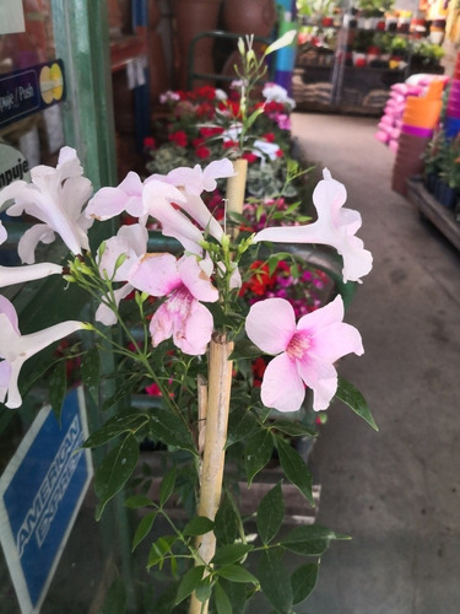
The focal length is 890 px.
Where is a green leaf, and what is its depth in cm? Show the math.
Position in the image: (115, 472)
Edge pixels: (96, 518), (133, 435)
Size in the image = sqrt((133 - 96)^2 + (518 - 435)^2) = 91 px
Physical size: about 5.8 cm
Distance from the camera = focal length * physical size / size in the image = 890 * 5.8 / 91 = 56.7 cm
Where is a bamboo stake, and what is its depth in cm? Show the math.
Position in the image: (237, 188)
Edge pixels: (232, 237), (241, 157)
Size in the image = sqrt((241 - 232)^2 + (237 - 157)^2) = 81 px
Physical size: about 5.8 cm
Distance from the camera = focal length * physical size / size in the image = 890 * 5.8 / 81 = 63.7 cm
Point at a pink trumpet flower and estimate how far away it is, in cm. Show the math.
Position in the image: (329, 229)
Edge pixels: (313, 202), (371, 259)
Size in the image = sqrt((371 - 313)^2 + (259 - 202)^2) = 81 px
Physical size: about 5.0 cm
Distance from the camera = focal length * physical size / size in the image = 890 * 5.0 / 81 = 54.9 cm
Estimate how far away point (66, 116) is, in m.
0.724
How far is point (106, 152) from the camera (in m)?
0.740
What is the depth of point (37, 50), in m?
0.686
